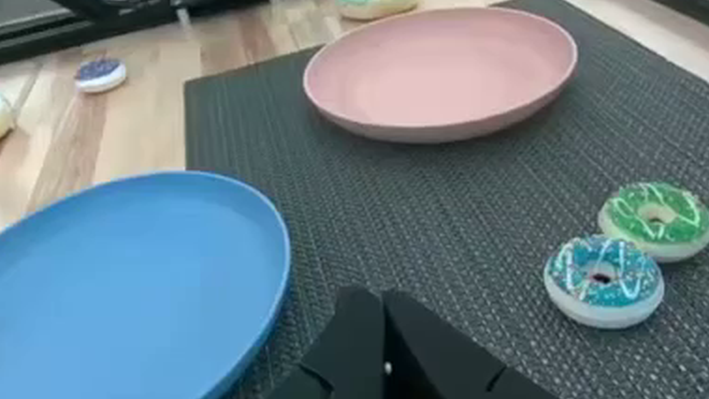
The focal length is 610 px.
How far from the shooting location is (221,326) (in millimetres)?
287

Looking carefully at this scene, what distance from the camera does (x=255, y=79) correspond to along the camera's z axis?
537 mm

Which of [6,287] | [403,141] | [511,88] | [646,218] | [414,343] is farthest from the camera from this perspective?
[511,88]

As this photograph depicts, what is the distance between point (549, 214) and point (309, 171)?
153 millimetres

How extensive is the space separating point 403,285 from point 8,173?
1.111 feet

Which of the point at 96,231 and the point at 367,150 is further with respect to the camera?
the point at 367,150

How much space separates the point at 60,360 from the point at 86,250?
0.269 ft

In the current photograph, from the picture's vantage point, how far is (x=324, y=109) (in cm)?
41.9

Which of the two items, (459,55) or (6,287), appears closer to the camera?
(6,287)

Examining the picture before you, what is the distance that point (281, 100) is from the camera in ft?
1.630

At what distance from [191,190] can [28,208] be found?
0.140 m

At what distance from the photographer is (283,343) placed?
0.283 meters

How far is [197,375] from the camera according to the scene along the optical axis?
0.265m

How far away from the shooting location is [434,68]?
0.489 m

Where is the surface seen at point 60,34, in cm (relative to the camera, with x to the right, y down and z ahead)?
(-34.0, -19.0, 68.7)

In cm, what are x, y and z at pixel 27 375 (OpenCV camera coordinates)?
(-15.7, 8.4, 28.0)

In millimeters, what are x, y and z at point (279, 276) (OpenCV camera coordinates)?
(-36, 37, 289)

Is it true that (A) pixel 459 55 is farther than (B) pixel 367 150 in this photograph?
Yes

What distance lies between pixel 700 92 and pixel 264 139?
0.974 feet

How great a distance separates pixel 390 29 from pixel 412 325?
47.0 cm

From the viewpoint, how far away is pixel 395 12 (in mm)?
615

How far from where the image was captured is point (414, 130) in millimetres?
386

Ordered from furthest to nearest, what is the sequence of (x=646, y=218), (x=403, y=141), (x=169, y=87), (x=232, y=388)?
1. (x=169, y=87)
2. (x=403, y=141)
3. (x=646, y=218)
4. (x=232, y=388)
